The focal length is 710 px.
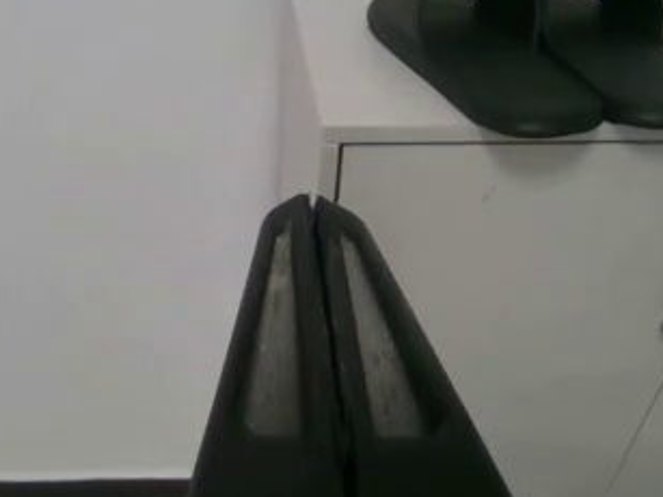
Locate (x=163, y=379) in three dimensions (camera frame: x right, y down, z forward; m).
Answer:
(-0.223, 0.170, 0.900)

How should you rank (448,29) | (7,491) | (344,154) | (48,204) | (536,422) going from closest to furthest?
1. (344,154)
2. (448,29)
3. (536,422)
4. (48,204)
5. (7,491)

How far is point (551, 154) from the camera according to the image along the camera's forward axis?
0.41 metres

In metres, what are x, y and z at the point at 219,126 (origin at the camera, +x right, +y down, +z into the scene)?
(-0.116, -0.123, 0.698)

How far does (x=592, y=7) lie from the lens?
1.678 ft

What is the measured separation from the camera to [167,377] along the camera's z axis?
89.8 centimetres

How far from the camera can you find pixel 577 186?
0.43m

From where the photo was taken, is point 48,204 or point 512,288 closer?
point 512,288

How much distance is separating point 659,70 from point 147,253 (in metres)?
0.54

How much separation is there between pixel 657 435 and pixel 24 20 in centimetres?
65.7

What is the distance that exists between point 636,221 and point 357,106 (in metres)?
0.19

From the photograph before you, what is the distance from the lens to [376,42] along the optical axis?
0.48 metres

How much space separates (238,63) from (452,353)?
1.123 feet

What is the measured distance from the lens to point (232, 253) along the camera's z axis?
788mm

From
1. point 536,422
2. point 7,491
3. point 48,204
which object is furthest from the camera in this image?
point 7,491

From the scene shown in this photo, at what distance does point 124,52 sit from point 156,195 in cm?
15.7

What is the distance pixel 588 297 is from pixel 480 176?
14.1 cm

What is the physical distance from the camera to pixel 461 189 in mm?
414

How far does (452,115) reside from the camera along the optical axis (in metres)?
0.40

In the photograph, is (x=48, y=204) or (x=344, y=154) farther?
(x=48, y=204)

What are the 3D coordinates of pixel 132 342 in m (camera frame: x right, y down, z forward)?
(-0.251, 0.117, 0.856)

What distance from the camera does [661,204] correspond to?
1.481 feet
